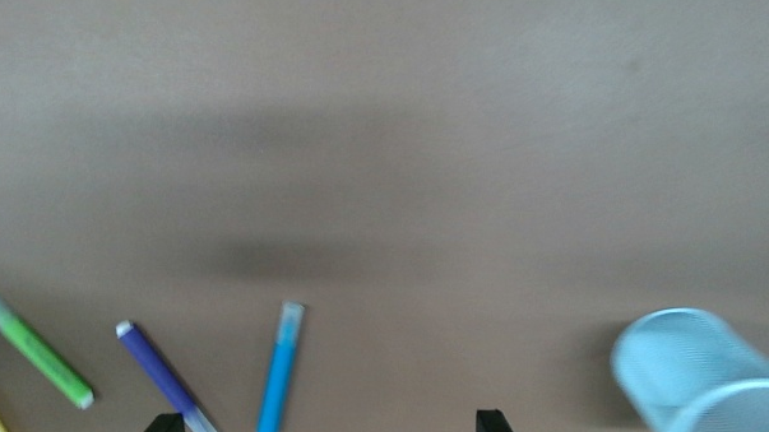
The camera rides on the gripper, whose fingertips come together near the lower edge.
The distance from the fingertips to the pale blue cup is 24.2 cm.
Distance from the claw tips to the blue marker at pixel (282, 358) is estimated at 24.8 cm.
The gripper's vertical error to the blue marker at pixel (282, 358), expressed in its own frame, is 6.4 cm down.
